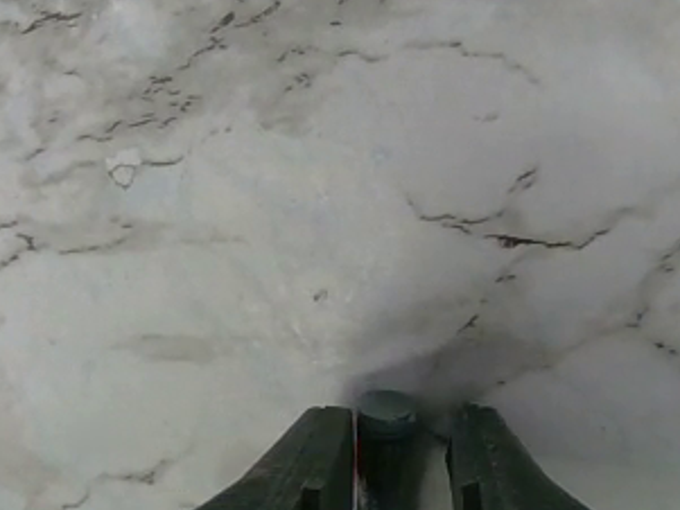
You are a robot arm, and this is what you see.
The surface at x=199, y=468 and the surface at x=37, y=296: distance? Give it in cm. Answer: about 4.3 centimetres
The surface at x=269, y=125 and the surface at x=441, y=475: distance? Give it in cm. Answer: about 6.6 centimetres
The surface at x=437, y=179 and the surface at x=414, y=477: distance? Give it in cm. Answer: about 5.4 centimetres
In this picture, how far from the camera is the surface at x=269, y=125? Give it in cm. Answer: about 14.1 centimetres
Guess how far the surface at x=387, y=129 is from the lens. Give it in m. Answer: about 0.136 metres
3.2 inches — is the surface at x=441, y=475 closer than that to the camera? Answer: no
